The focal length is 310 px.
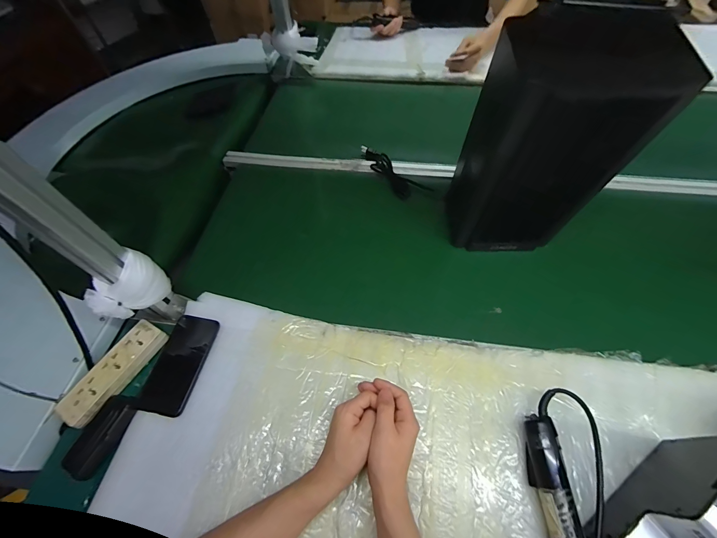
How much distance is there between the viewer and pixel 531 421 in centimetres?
43.5

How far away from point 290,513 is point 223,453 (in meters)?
0.146

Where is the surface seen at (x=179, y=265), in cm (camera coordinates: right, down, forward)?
(-39.1, -0.8, 68.5)

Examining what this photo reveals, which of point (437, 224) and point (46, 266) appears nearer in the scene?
point (46, 266)

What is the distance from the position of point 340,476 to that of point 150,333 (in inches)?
15.59

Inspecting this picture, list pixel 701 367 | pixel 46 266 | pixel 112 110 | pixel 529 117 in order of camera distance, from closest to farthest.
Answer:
pixel 529 117 → pixel 701 367 → pixel 46 266 → pixel 112 110

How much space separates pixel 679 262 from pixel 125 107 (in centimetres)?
150.7

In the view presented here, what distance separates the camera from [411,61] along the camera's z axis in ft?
3.551

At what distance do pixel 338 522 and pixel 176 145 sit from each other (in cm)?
92.4

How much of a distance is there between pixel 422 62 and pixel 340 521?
4.095 feet

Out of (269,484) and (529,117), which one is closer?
(529,117)

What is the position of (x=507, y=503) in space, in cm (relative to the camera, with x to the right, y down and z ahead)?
(19.3, 30.5, 40.8)

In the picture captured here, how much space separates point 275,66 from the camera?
42.09 inches

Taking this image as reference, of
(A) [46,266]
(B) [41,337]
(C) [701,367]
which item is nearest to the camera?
(C) [701,367]

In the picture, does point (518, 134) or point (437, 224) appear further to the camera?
point (437, 224)

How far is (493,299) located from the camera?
0.746 meters

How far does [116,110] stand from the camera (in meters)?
1.008

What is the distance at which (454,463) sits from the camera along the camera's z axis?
17.15 inches

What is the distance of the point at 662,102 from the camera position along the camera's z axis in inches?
13.22

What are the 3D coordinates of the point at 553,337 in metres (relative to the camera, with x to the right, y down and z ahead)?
(0.401, 0.140, 0.644)

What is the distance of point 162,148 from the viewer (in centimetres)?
83.9

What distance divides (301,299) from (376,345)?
348 millimetres

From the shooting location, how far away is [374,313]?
0.853m
